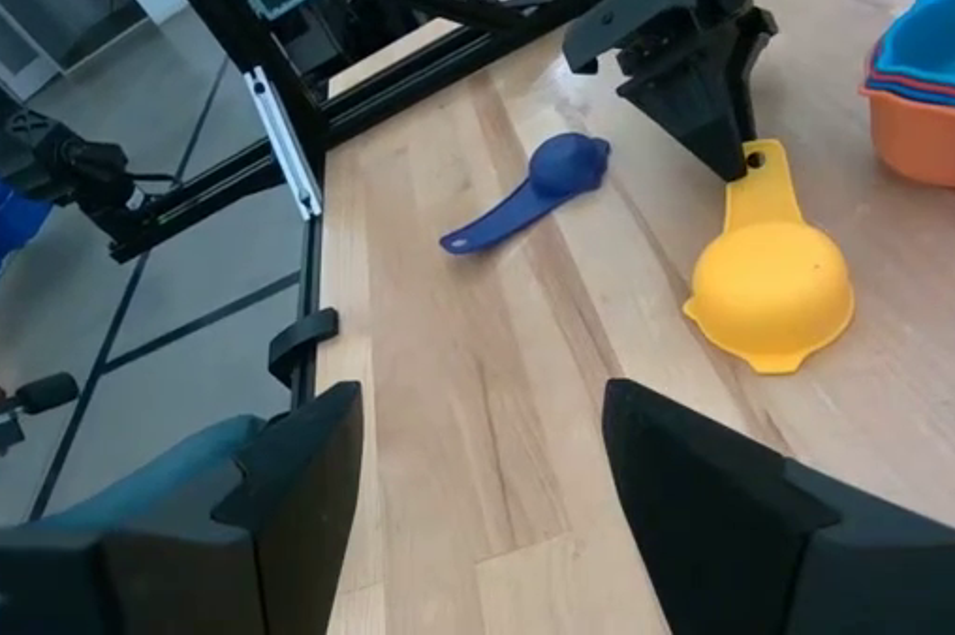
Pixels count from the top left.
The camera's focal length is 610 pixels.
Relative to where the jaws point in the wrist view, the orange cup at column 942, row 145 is 2.8 cm up.
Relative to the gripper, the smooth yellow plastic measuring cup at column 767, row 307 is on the right.
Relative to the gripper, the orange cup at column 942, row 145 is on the right.
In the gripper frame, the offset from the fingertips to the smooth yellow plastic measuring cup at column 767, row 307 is 12.9 cm right, 3.2 cm down and 13.2 cm forward.
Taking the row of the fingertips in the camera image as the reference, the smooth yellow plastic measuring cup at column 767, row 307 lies above it.
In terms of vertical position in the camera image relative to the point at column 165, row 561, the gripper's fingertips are further up.
